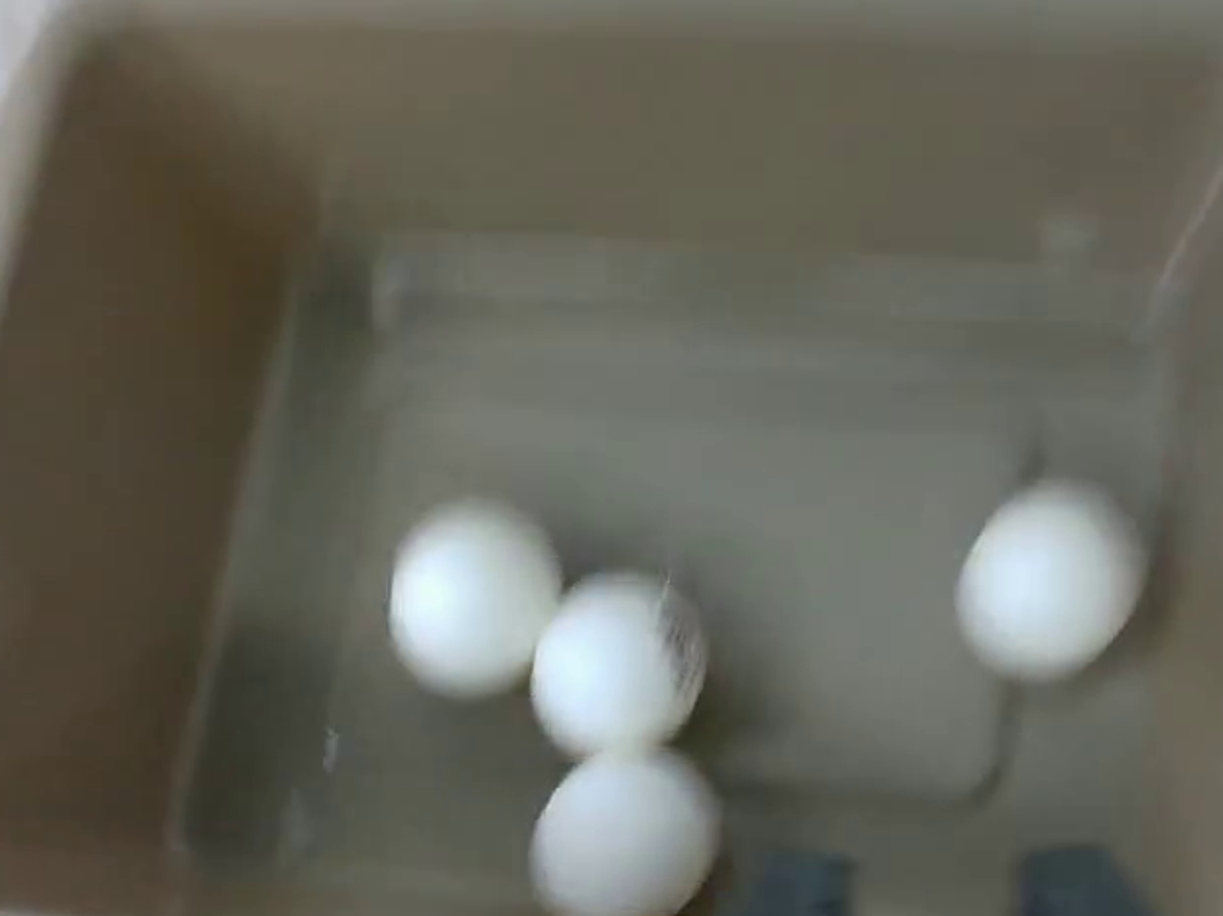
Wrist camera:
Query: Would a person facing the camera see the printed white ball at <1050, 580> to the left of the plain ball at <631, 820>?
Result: Yes.
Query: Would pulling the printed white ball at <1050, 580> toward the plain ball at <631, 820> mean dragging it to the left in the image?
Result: Yes.
